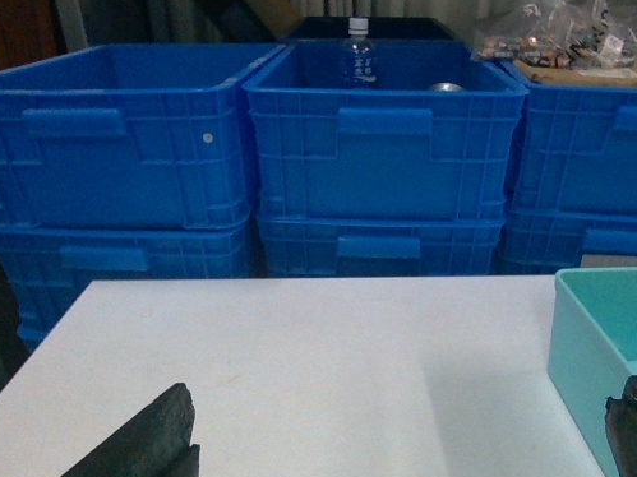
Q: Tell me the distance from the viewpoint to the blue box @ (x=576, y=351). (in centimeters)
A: 37.4 cm
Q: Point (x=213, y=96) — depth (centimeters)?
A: 53.8 cm
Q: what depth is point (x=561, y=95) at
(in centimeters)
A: 57.8 cm
